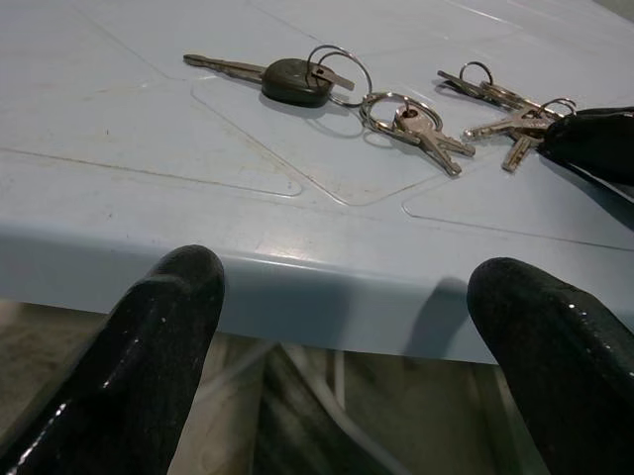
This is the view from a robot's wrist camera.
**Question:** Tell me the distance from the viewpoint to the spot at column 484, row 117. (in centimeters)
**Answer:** 21.6 centimeters

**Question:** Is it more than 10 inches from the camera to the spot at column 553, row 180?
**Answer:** no

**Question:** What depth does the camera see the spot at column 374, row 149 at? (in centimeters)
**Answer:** 17.1 centimeters

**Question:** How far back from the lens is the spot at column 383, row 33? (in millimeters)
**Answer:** 290 millimeters

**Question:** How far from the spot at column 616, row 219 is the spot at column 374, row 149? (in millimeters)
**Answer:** 107 millimeters

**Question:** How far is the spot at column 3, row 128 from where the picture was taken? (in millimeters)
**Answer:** 133 millimeters

